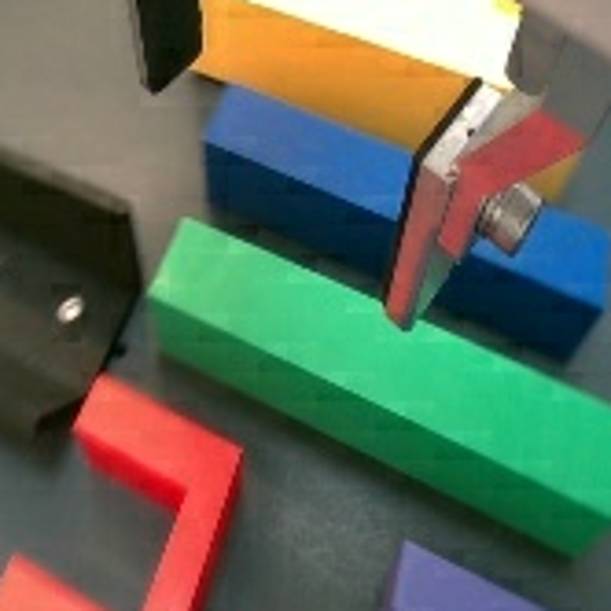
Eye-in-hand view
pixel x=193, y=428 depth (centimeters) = 23.1
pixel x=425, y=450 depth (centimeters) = 24.6
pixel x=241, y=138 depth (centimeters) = 29.2
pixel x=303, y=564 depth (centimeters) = 24.3
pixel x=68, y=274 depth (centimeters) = 28.4
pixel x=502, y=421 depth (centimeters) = 23.9
